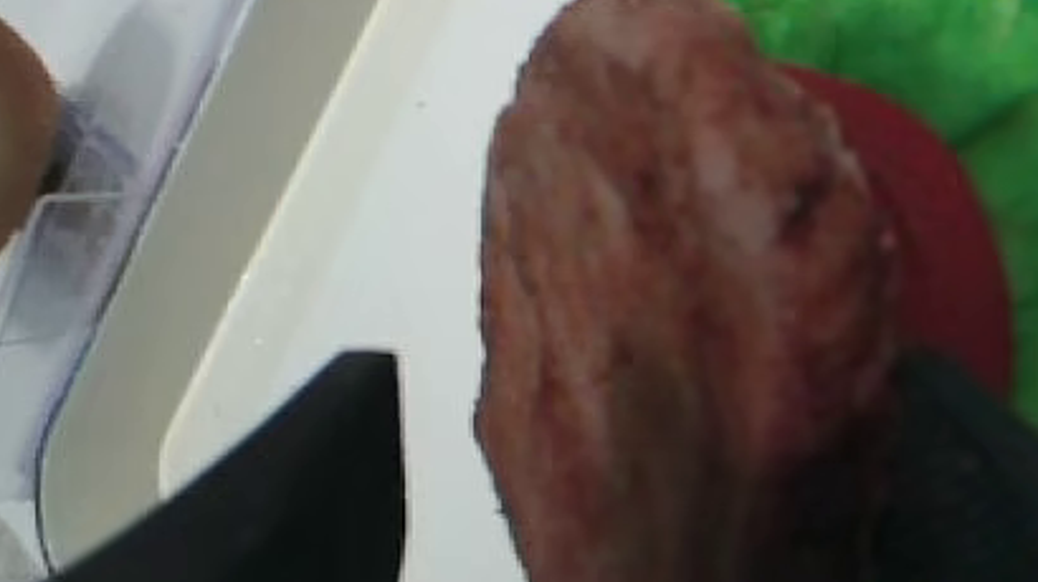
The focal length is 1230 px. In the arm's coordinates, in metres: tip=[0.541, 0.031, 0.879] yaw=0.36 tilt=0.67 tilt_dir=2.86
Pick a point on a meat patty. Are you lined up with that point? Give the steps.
Meat patty: pixel (684, 368)
Where the gripper would land if lowered straight down: (635, 429)
Offset right in the picture ~ 0.010 m
Offset up in the picture ~ 0.008 m
Picture right, in the arm's axes = (cos(yaw), sin(yaw)) = (cos(0.36), sin(0.36)) = (0.936, 0.352)
Picture up, in the arm's axes = (-sin(yaw), cos(yaw)) = (-0.352, 0.936)
Move = offset right * picture right + offset up * picture up = 0.010 * (0.936, 0.352) + 0.008 * (-0.352, 0.936) = (0.007, 0.011) m
Goal = tip + move = (0.541, 0.031) + (0.007, 0.011) = (0.548, 0.042) m
Length of the move = sqrt(0.007**2 + 0.011**2) = 0.013 m
Lined up (within 0.02 m)? 0.013 < 0.02, so yes
